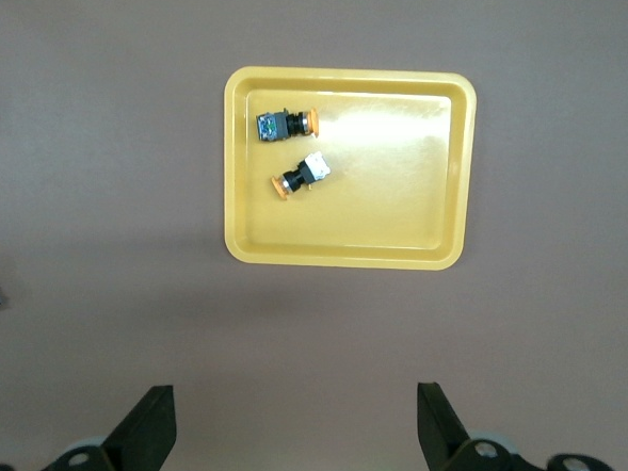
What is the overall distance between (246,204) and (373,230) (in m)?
0.186

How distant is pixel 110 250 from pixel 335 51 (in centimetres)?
43.3

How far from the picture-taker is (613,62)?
0.542 metres

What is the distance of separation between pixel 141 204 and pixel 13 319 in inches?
11.04

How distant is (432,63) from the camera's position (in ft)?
1.818

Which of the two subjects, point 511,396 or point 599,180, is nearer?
point 599,180

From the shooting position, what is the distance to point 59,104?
588 millimetres

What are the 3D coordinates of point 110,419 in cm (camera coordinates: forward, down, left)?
(66.4, 29.7, 32.9)

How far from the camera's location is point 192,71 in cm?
57.2

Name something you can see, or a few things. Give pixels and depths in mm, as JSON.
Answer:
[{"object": "yellow tray", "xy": [395, 197], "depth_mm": 586}]

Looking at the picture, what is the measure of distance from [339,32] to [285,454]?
0.641 m

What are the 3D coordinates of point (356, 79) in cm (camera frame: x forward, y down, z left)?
(53.8, -20.4, -5.6)

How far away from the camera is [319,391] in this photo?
0.638 m

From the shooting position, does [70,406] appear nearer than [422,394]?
No

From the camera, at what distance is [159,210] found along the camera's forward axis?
0.605 metres

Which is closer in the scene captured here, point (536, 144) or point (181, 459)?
point (536, 144)

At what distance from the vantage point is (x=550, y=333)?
1.983ft

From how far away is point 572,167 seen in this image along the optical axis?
56.6cm
